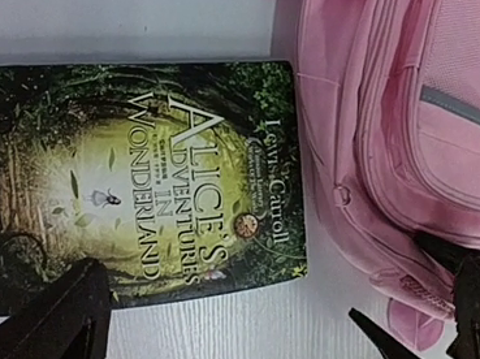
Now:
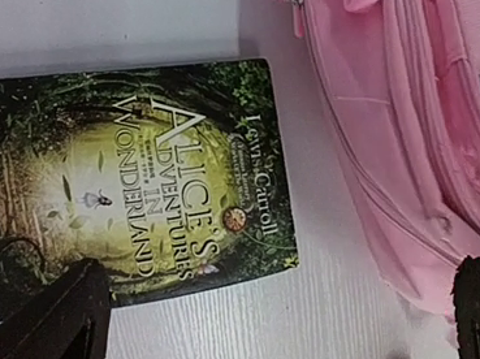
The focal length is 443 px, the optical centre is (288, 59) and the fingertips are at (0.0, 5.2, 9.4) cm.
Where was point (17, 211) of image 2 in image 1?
[21, 205]
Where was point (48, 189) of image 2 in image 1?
[55, 184]
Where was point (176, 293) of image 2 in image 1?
[180, 297]
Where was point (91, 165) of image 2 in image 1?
[102, 162]
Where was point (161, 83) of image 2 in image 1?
[180, 81]
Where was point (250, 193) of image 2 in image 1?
[264, 199]
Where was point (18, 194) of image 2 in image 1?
[23, 188]
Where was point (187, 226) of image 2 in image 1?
[197, 231]
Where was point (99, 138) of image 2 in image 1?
[111, 134]
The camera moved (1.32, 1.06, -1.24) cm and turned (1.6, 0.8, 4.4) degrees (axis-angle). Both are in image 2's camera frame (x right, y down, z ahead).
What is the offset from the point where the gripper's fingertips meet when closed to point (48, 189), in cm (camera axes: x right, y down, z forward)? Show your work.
Same point in image 1: (55, 184)
Lens distortion: noticeable, but triangulation still works here
Without the rotation = (55, 184) rotated by (-1.6, -0.8, -4.4) degrees = (56, 217)
Shift in y = 217 − 189 = 28 px
Pixels from centre = 217 − 59 = 158 px
Depth = (focal length × move down − pixels from centre × move ahead) ÷ shift = (443 × 1.06 − 158 × (-1.24)) ÷ 28 = (469.58 − (-195.92)) ÷ 28 = 665.5 ÷ 28 = 23.8 cm
Right of the camera ≈ -14.8 cm
Down from the camera ≈ 8.0 cm
From the fingertips = (right, down, depth) − fingertips = (-14.8, 8.0, 23.8) − (0.0, 5.2, 9.4) = (-14.8, 2.8, 14.4) cm
Between the fingers? no
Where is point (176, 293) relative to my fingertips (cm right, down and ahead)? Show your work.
Same point in image 1: (180, 297)
Lens distortion: too large to triangulate
Depth by eye ≈ 25.2 cm
Right of the camera ≈ -7.2 cm
Down from the camera ≈ 15.0 cm
From the fingertips = (right, down, depth) − fingertips = (-7.2, 15.0, 25.2) − (0.0, 5.2, 9.4) = (-7.2, 9.8, 15.8) cm
Between the fingers? no
